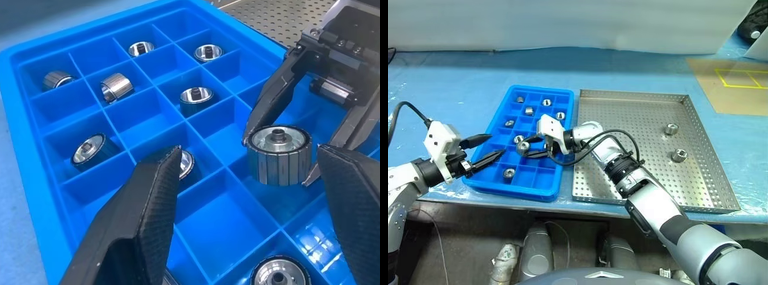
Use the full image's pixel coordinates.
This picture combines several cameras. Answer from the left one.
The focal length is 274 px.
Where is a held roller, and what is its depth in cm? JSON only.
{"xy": [277, 154], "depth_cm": 14.6}
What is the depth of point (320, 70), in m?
0.179
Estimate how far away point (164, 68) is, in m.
0.308
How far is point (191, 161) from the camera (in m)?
0.209
